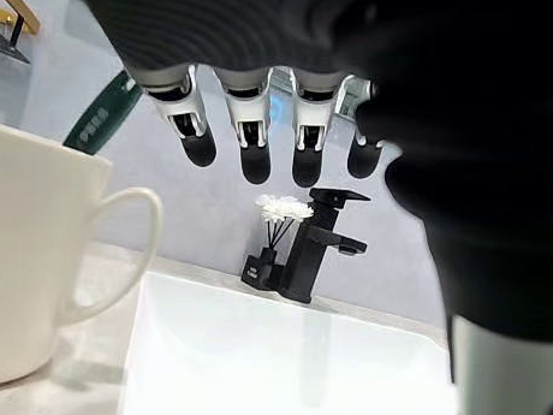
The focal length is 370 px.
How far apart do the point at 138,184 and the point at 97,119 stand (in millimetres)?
339

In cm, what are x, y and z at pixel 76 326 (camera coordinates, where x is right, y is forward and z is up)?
(-13.0, 24.4, -7.8)

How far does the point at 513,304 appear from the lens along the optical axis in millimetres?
65

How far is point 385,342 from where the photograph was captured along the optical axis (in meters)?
0.532

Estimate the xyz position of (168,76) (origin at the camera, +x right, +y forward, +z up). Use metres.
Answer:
(-0.028, 0.102, 0.034)

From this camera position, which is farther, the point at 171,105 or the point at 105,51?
the point at 105,51

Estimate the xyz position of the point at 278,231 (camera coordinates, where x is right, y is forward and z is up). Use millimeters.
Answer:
(2, 567, -37)

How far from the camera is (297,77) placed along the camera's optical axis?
0.114 m

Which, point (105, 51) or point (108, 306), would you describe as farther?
point (105, 51)

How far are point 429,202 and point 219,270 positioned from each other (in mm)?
520

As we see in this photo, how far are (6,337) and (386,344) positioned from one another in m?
0.482

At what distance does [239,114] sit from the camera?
0.504 feet

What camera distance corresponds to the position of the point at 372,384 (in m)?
0.510

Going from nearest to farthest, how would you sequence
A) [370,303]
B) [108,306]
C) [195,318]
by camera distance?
[108,306]
[195,318]
[370,303]

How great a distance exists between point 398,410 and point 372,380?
5.2 cm

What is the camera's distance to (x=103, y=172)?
0.190 metres

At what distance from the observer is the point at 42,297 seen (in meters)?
0.177

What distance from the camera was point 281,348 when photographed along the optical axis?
477 millimetres

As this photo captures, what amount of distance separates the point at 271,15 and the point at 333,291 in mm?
600

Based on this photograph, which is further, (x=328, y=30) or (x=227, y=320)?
(x=227, y=320)

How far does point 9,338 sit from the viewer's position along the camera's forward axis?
0.545 ft

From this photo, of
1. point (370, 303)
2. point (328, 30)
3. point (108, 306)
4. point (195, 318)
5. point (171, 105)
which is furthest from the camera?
point (370, 303)

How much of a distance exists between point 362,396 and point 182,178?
1.301 feet
